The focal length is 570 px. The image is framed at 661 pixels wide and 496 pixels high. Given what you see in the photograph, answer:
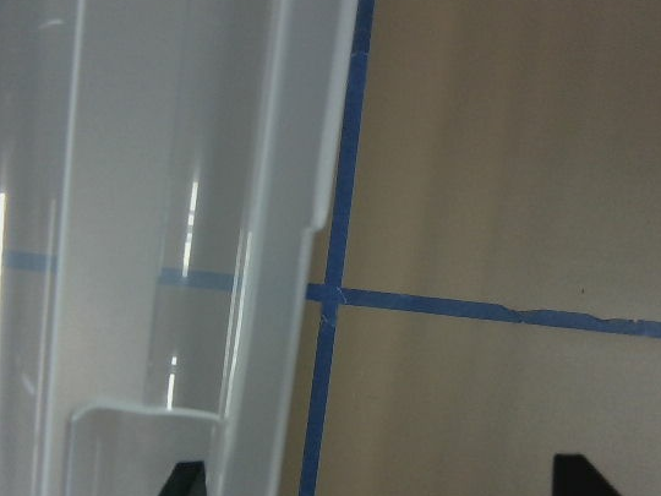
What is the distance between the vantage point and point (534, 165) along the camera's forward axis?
1.078ft

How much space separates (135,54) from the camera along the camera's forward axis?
12.32 inches

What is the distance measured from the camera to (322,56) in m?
0.32

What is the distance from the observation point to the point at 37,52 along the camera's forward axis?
31.1 centimetres

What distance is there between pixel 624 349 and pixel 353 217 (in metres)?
0.19

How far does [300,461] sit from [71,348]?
152 millimetres

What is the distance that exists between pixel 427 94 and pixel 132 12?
16.6 centimetres

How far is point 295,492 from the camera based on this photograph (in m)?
0.35

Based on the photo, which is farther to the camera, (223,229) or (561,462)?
(223,229)

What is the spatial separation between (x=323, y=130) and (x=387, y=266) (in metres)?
0.09

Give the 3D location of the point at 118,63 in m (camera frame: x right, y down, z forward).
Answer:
(-0.115, -0.100, 0.313)

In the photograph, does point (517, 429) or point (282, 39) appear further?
point (517, 429)

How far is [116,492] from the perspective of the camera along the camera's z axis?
1.126 ft

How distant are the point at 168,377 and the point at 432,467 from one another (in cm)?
17.1

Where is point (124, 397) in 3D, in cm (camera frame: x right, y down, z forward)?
(-12.2, 8.9, 33.6)

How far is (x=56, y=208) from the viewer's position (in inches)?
12.64

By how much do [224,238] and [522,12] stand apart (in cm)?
20.8

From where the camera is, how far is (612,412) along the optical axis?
1.146 feet

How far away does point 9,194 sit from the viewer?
31.9 cm

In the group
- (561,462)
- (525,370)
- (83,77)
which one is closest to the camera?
(561,462)

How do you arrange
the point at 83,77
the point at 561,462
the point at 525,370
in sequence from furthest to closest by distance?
the point at 525,370 → the point at 83,77 → the point at 561,462

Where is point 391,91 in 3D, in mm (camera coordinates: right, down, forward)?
(34, -87, 320)

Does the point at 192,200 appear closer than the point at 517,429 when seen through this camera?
Yes
